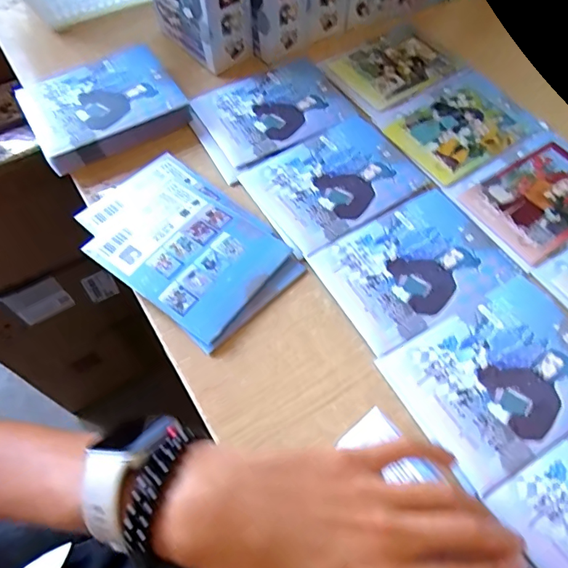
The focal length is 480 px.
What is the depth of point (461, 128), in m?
0.476
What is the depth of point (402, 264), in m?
0.394
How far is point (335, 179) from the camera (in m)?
0.438
